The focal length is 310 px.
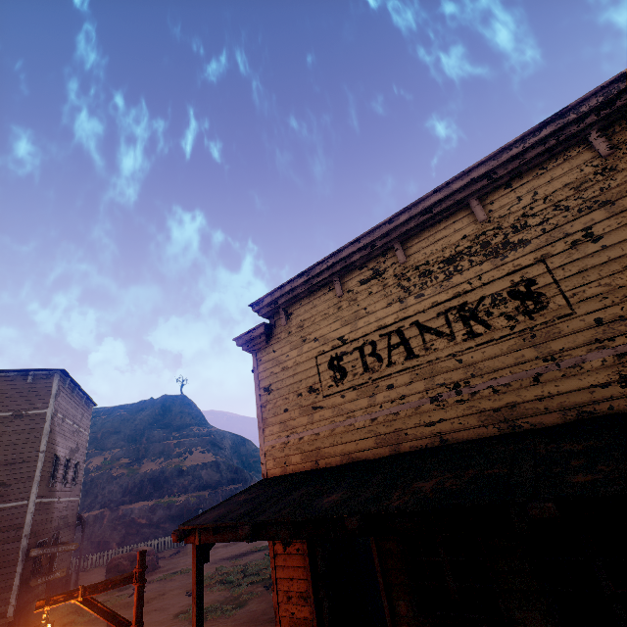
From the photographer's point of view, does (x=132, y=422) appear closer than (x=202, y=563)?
No

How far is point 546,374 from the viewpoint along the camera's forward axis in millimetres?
4816

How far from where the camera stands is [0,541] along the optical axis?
43.5 ft

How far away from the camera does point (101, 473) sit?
36.7m

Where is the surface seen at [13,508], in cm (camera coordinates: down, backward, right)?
(862, -1383, -1324)

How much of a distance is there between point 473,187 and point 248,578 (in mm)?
18955

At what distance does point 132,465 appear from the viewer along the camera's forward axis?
1563 inches

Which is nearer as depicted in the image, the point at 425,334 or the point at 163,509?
the point at 425,334

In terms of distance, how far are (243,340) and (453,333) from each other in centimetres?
577

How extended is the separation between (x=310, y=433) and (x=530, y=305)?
5.14m

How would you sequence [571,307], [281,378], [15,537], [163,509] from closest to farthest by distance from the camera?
1. [571,307]
2. [281,378]
3. [15,537]
4. [163,509]

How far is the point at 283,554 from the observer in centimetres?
693

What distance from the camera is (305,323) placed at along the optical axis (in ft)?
27.1

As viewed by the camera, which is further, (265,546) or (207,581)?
(265,546)

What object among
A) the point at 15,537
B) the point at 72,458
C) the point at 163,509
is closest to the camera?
the point at 15,537

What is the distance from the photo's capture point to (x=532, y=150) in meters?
5.57

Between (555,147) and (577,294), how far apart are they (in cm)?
265

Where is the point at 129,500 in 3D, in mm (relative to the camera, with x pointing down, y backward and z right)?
(19813, -33281, -19501)

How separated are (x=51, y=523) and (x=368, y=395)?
19.7 meters

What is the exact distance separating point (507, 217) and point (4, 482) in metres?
21.5

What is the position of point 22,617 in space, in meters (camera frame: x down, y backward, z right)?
(13.10, -13.50, -12.55)

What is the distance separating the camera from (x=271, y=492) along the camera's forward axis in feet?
20.1

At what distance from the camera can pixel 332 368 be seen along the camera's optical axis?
7.37 metres
